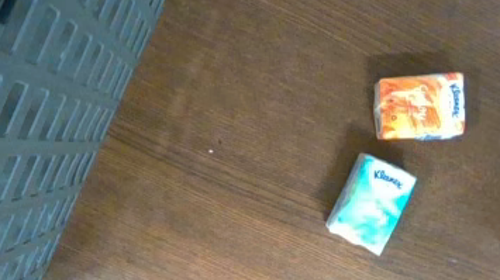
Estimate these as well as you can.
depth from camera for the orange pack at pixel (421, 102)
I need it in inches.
15.6 inches

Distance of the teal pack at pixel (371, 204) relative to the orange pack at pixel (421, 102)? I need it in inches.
3.9 inches

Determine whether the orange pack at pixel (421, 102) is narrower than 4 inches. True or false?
true

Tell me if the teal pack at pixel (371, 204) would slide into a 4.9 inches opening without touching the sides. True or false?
true

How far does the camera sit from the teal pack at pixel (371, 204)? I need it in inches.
15.5 inches

